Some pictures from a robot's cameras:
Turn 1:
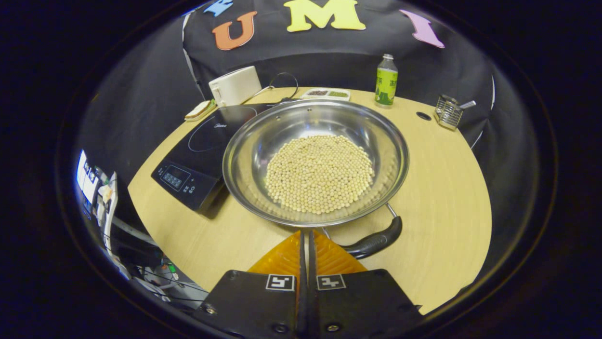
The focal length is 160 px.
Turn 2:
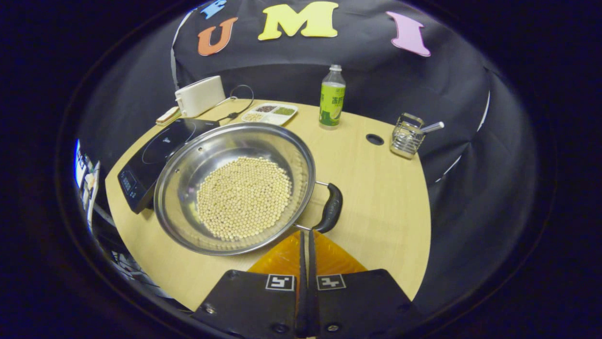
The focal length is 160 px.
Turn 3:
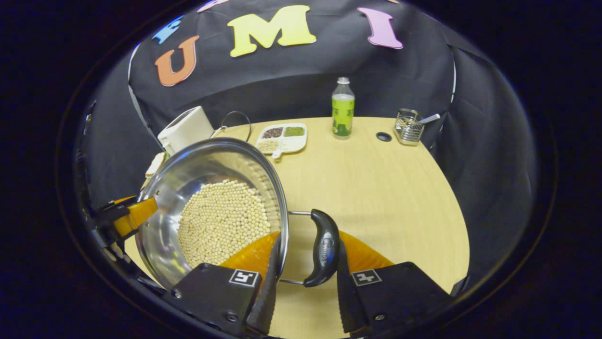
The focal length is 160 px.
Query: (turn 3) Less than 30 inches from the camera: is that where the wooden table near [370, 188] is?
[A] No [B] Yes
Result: [B]
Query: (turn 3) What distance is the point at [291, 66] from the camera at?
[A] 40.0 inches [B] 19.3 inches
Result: [B]
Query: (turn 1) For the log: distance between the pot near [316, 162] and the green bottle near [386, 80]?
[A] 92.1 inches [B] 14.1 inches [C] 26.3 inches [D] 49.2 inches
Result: [B]
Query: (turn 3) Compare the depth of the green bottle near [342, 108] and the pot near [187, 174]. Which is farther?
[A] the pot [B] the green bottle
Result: [B]
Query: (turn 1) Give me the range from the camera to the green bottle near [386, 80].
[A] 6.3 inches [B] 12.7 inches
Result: [B]
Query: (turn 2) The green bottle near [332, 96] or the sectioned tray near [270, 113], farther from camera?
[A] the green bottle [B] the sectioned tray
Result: [B]
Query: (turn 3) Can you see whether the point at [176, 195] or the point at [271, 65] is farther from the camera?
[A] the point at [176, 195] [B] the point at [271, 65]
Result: [B]
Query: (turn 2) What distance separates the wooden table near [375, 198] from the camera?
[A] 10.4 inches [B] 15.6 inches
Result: [A]
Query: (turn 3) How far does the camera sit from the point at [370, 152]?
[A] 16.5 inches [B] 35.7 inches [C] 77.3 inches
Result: [A]
